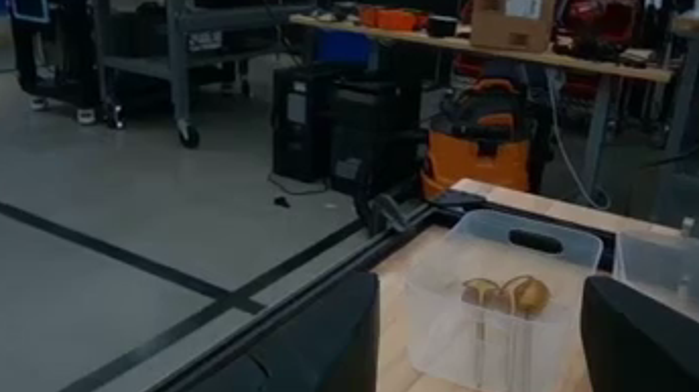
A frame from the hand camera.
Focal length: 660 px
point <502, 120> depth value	2755 mm
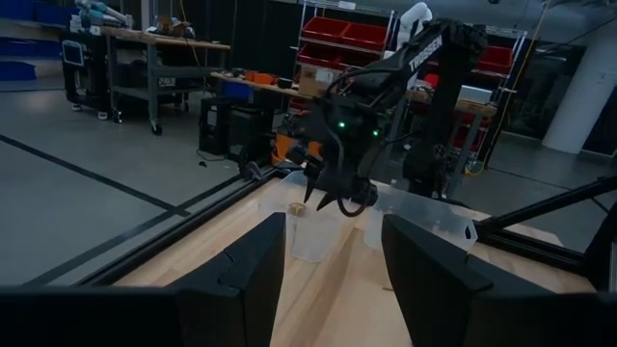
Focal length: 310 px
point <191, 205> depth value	2200 mm
